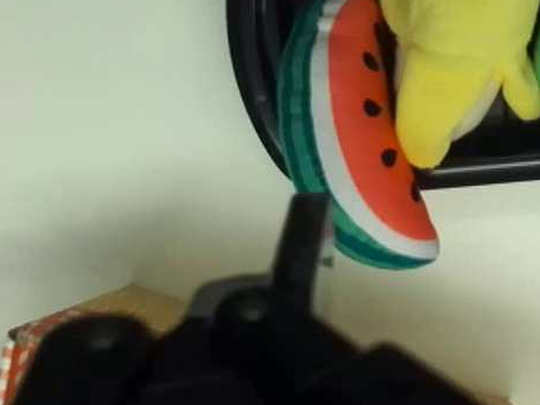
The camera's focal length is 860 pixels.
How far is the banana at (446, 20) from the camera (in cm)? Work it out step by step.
True size ≈ 6.5 cm
Opposite edges: (389, 26), (538, 13)
Apparent size = √((538 − 389)² + (26 − 13)²) = 150 px
Distance = focal length × true size / apparent size = 860 × 6.5 / 150 = 37.3 cm
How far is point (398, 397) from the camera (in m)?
0.090
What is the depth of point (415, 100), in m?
0.368
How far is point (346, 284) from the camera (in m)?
0.457
